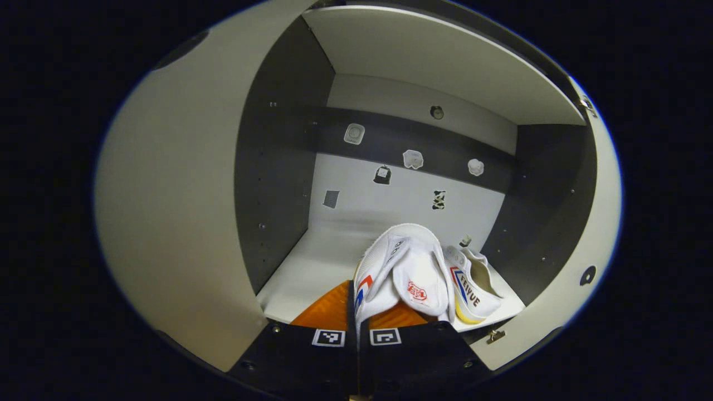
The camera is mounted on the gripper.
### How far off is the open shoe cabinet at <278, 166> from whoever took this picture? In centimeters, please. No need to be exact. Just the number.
21

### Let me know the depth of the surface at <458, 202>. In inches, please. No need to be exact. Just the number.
14

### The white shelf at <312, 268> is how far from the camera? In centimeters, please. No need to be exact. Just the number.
29

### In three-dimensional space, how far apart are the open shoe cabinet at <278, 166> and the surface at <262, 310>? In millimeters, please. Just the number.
217

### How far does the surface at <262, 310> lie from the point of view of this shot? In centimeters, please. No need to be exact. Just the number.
17

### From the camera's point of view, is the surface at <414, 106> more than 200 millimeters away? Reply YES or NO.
YES

